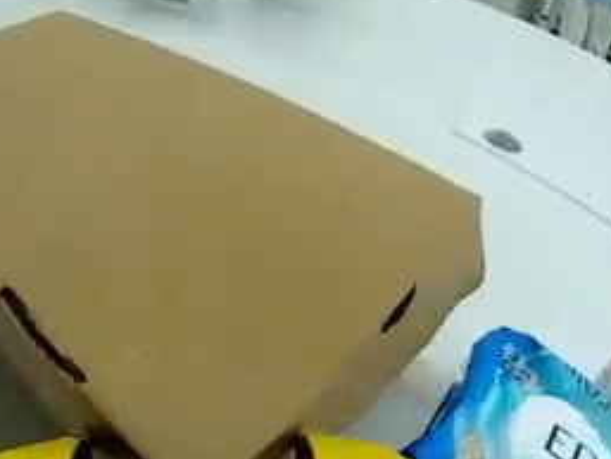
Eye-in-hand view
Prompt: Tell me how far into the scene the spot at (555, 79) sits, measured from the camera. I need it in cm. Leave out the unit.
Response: 61.7

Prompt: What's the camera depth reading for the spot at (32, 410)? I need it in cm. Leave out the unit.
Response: 18.0

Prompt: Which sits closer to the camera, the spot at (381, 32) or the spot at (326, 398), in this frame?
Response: spot at (326, 398)

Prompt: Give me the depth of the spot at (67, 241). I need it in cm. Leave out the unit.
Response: 13.2

